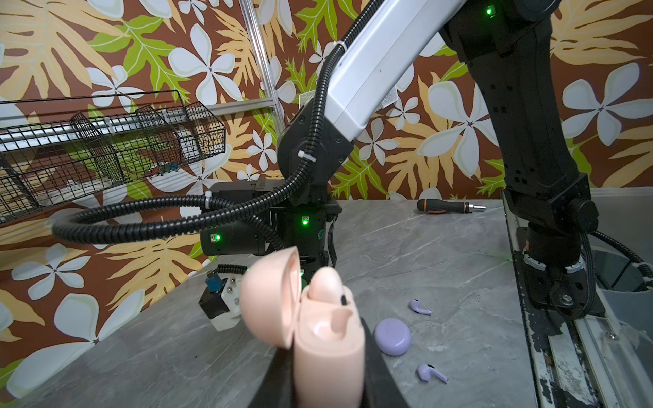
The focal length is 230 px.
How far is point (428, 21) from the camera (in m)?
0.200
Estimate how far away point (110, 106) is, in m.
0.517
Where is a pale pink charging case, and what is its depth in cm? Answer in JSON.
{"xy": [284, 318], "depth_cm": 6.8}
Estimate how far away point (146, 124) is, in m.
0.552
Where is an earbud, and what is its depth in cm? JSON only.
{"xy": [320, 282], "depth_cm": 8.2}
